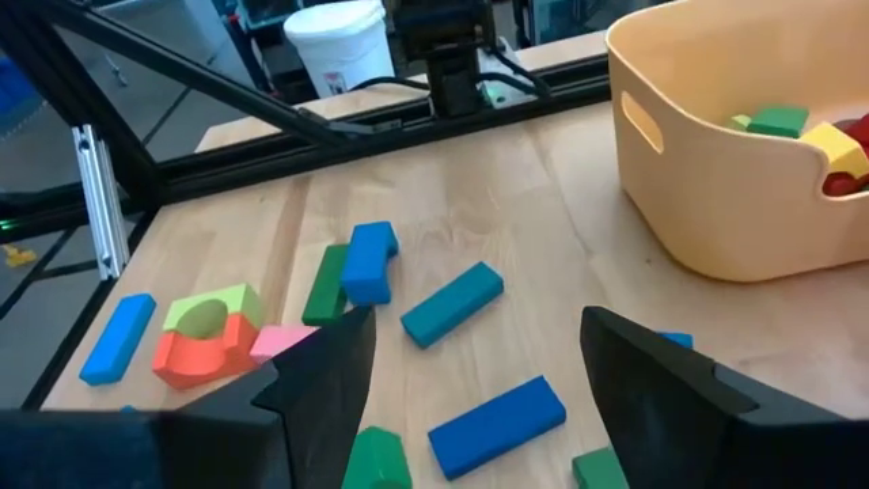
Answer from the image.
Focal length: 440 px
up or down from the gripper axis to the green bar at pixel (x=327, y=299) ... down
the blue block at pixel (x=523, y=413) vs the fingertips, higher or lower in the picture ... lower
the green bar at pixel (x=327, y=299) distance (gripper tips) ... 0.230 metres
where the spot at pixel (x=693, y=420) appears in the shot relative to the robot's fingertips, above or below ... below
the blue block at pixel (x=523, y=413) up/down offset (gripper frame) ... 0.111 metres down
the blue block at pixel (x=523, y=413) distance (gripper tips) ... 0.148 metres
